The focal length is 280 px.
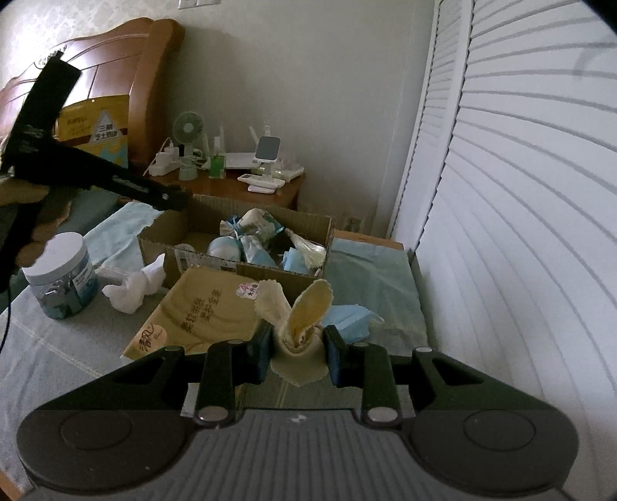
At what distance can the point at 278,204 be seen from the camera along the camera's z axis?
28.72 inches

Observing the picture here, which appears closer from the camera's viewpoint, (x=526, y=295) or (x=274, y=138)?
(x=526, y=295)

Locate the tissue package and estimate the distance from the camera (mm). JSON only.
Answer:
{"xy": [200, 308], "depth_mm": 238}

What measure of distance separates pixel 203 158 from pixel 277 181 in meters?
0.274

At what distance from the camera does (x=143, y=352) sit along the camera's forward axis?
19.1cm

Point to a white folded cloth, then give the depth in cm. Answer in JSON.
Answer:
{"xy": [131, 289], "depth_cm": 28.3}

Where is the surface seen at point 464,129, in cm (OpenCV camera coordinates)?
(23.7, -19.3, 32.9)

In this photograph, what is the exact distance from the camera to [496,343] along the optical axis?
19.5 cm

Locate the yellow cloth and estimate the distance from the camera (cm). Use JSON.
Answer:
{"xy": [300, 339], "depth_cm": 12.3}

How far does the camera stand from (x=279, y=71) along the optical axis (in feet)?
2.634

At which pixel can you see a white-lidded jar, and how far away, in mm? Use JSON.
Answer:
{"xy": [61, 277], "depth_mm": 248}

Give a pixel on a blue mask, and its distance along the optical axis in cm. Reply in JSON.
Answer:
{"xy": [351, 314], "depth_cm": 28.1}

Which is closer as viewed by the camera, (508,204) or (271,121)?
(508,204)

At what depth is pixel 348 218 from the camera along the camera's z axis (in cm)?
105.5

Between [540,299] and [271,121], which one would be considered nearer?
[540,299]

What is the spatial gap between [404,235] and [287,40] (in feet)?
2.423

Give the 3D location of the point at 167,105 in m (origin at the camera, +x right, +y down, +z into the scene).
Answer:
(-0.506, -0.611, 0.894)

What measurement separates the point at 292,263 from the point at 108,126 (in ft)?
2.690

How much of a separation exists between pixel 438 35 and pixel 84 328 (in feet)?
3.396

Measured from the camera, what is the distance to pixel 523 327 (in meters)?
0.163

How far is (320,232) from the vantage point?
40.1 cm

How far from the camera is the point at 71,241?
0.283 meters
